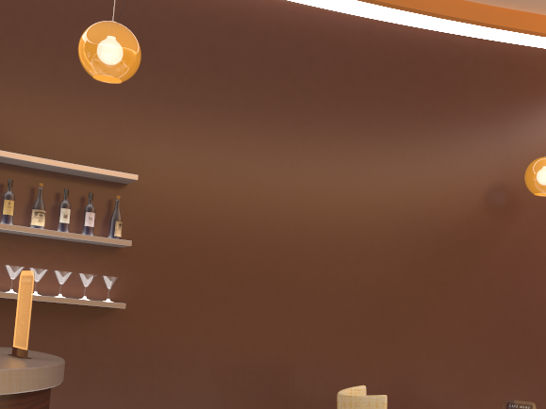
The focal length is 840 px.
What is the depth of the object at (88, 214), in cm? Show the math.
Edge pixels: (92, 192), (87, 235)
True size ≈ 28.6 cm
Size in pixels = sqrt((92 - 87)^2 + (235 - 192)^2) = 43 px
Distance = focal length * true size / size in pixels = 840 * 28.6 / 43 = 558.7 cm
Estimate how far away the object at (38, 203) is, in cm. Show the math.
Edge pixels: (42, 183), (37, 228)
True size ≈ 28.9 cm
Size in pixels = sqrt((42 - 37)^2 + (228 - 183)^2) = 45 px
Distance = focal length * true size / size in pixels = 840 * 28.9 / 45 = 539.5 cm
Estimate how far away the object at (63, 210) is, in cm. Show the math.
Edge pixels: (66, 188), (61, 231)
True size ≈ 29.0 cm
Size in pixels = sqrt((66 - 61)^2 + (231 - 188)^2) = 43 px
Distance = focal length * true size / size in pixels = 840 * 29.0 / 43 = 566.5 cm
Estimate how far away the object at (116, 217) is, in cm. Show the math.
Edge pixels: (118, 196), (114, 238)
True size ≈ 29.1 cm
Size in pixels = sqrt((118 - 114)^2 + (238 - 196)^2) = 42 px
Distance = focal length * true size / size in pixels = 840 * 29.1 / 42 = 582.0 cm
